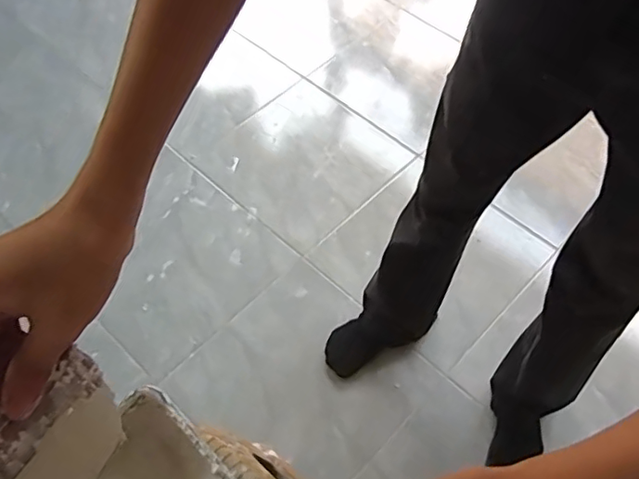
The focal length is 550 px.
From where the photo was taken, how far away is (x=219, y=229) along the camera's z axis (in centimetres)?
123.2

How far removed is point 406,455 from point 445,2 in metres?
1.263

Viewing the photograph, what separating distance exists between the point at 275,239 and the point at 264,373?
30.6 cm

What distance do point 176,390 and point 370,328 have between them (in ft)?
1.301

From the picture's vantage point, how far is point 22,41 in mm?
1575

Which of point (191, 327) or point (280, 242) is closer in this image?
point (191, 327)

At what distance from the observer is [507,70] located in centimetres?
54.1

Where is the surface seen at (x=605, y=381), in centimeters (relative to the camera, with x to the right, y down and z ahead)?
(56.6, 28.2, 104.1)

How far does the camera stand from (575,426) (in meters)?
0.997

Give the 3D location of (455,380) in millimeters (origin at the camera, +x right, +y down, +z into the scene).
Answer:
(269, 277, 1050)

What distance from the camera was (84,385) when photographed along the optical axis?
0.326m

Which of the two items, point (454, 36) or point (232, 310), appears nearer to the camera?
point (232, 310)

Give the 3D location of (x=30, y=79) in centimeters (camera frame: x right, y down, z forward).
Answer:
(-74.5, -40.9, 149.7)

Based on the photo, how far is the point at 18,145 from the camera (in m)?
1.377

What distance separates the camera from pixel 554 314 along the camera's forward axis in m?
0.788

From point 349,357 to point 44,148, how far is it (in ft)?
2.957

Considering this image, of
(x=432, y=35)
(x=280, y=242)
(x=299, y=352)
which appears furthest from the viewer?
(x=432, y=35)

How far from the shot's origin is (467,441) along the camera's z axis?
988 mm

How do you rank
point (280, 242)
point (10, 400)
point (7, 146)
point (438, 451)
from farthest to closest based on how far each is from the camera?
point (7, 146), point (280, 242), point (438, 451), point (10, 400)

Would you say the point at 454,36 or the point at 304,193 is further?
the point at 454,36

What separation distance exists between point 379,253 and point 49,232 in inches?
37.37

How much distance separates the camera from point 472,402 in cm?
102.6

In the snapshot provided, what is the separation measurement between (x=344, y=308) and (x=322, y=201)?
0.921ft
